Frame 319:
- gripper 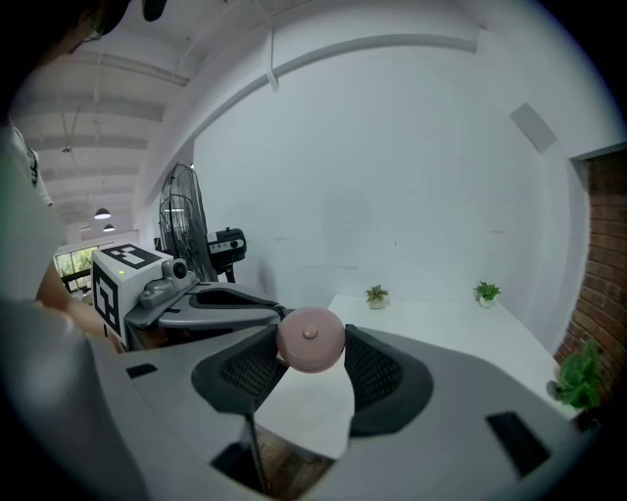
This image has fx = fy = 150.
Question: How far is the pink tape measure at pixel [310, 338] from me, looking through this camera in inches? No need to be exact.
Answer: The depth is 4 inches.

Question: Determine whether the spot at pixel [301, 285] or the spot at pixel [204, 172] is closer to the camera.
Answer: The spot at pixel [301, 285], it seems.

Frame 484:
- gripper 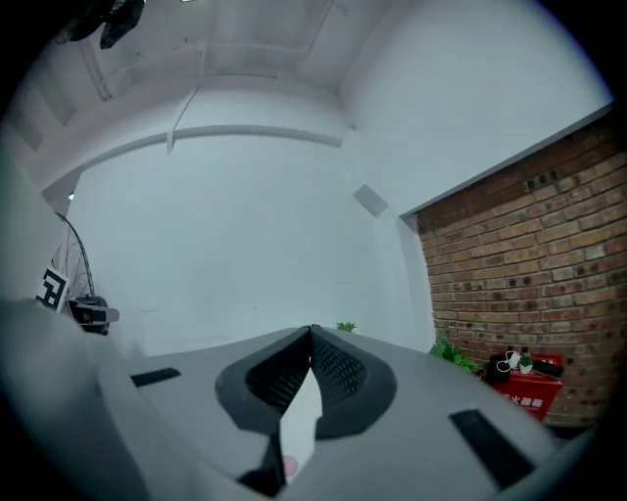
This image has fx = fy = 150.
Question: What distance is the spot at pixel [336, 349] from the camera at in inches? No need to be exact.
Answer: Close to 3 inches.

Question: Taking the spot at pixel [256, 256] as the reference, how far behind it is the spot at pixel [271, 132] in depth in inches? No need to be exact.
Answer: Looks like 6 inches.

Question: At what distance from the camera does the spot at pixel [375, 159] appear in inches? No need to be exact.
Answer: The depth is 36 inches.

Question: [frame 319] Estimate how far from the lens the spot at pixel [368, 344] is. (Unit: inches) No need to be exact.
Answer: Approximately 3 inches.

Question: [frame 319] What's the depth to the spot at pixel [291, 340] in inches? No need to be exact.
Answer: The camera is 4 inches from the spot at pixel [291, 340].

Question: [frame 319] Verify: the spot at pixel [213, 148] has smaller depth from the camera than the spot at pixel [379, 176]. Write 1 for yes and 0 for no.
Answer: 0

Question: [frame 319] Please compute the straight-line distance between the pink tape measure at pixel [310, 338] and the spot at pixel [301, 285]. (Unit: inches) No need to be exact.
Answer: I'd say 28 inches.

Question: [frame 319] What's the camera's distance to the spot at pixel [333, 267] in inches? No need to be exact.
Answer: It's about 27 inches away.

